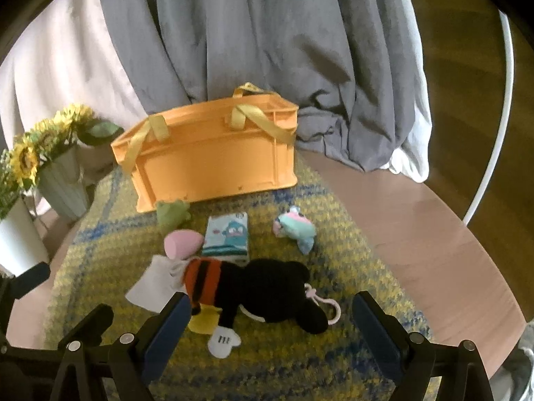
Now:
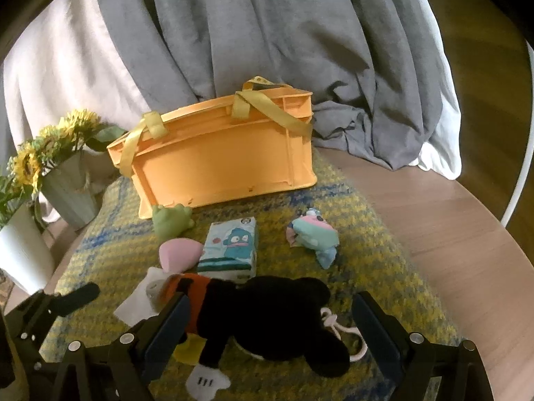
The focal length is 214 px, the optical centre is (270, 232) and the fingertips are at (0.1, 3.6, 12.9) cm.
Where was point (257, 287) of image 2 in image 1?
[260, 268]
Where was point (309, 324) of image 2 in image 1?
[296, 297]
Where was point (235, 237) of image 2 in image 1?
[232, 229]
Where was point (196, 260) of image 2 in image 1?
[198, 248]
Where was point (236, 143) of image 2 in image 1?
[230, 148]
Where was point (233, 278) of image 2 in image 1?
[234, 261]
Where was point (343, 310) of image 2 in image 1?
[321, 286]
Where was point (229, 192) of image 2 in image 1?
[221, 190]
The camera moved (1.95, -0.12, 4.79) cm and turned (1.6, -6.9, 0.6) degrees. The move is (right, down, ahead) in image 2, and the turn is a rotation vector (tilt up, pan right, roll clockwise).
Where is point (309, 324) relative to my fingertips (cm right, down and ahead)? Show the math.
Same point in image 1: (296, 297)
Lens distortion: too large to triangulate
Depth by eye ≈ 11.7 cm
Right of the camera ≈ 2.3 cm
Down from the camera ≈ 5.5 cm
Offset = (right, down, depth) − fingertips = (2.3, 5.5, 11.7) − (0.1, 3.6, 12.9) = (2.2, 1.9, -1.2) cm
Between the fingers? maybe
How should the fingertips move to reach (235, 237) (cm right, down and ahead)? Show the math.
Same point in image 1: (232, 229)
Lens distortion: small
Without the rotation = (232, 229) rotated by (-1.6, 6.9, -0.6) degrees = (258, 235)
Shift in x = 258 − 235 = 23 px
Pixels from centre = 258 − 270 = -12 px
Depth = (focal length × move right − pixels from centre × move ahead) ÷ shift = (214 × 1.95 − (-12) × 4.79) ÷ 23 = (417.3 − (-57.48)) ÷ 23 = 474.78 ÷ 23 = 20.6 cm
Right of the camera = (x − centre x) × depth ÷ focal length = (235 − 270) × 20.6 ÷ 214 = -3.4 cm
Down from the camera = (y − centre y) × depth ÷ focal length = (237 − 232) × 20.6 ÷ 214 = 0.5 cm
Offset = (right, down, depth) − fingertips = (-3.4, 0.5, 20.6) − (0.1, 3.6, 12.9) = (-3.5, -3.1, 7.7) cm
Between the fingers? no
